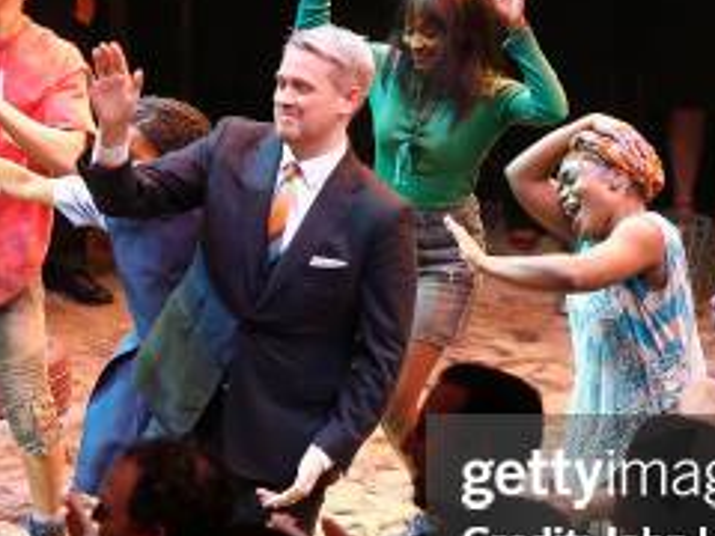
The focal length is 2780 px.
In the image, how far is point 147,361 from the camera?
6.22 m

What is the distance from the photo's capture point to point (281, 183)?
6.17m

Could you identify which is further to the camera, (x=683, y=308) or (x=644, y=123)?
(x=644, y=123)

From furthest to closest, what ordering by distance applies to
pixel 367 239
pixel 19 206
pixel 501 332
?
pixel 501 332
pixel 19 206
pixel 367 239

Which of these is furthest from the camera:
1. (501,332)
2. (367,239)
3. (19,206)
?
(501,332)

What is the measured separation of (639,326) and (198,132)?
1260mm

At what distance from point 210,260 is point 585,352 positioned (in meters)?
0.94

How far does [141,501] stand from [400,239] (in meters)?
1.37

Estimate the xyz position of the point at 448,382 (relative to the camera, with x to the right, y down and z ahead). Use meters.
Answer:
(0.17, 0.22, 5.32)

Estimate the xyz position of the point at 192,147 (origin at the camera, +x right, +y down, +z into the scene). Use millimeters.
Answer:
(-375, -274, 6307)

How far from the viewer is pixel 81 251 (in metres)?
10.8

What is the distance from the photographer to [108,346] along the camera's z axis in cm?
993

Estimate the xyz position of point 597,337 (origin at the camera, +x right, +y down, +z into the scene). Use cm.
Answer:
(55, 16, 645)

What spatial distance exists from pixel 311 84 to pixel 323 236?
1.12 ft

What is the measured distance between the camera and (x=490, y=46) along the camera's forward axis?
748 cm

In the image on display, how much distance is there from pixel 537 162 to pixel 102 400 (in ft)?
4.17

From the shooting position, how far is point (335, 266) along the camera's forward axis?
608 centimetres

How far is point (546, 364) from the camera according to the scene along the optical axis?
32.3ft

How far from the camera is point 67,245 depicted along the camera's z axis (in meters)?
10.8

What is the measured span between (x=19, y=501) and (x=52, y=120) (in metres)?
1.55

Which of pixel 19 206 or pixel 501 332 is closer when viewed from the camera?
pixel 19 206

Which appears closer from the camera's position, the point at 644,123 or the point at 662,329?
the point at 662,329

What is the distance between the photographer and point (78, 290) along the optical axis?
413 inches
